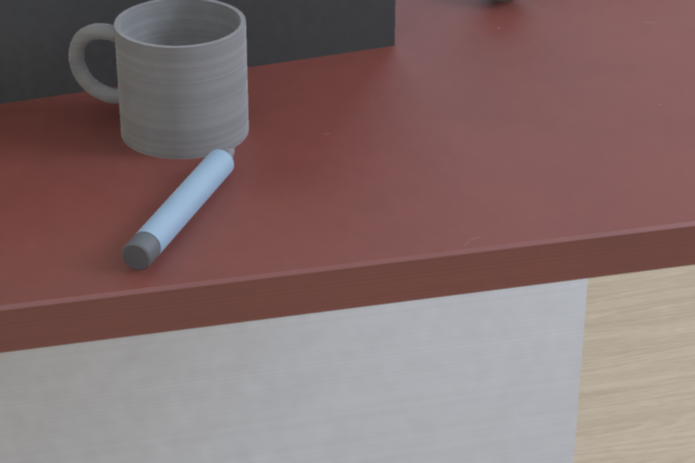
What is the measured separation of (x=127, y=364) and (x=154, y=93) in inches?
40.78

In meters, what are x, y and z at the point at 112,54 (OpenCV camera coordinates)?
(-0.157, -0.118, 1.196)

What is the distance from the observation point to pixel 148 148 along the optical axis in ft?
3.659

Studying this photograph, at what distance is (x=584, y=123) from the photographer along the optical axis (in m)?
1.160

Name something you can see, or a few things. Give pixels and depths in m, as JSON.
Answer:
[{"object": "marker", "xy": [178, 209], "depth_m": 1.023}]

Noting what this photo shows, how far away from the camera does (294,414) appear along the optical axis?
7.165 ft

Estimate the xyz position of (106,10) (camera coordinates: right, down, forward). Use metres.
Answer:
(-0.159, -0.146, 1.180)

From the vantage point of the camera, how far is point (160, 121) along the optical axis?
110.2 cm

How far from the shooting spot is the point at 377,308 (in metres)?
2.140

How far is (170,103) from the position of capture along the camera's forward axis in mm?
1095

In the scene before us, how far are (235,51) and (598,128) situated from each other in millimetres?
241

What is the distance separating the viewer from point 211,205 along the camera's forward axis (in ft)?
3.480

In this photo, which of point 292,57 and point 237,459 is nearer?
point 292,57

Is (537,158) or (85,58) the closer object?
(537,158)

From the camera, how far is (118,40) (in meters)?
1.100

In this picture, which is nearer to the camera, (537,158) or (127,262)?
(127,262)

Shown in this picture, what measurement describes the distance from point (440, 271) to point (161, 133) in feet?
0.681

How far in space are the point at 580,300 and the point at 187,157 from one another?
116.8 cm
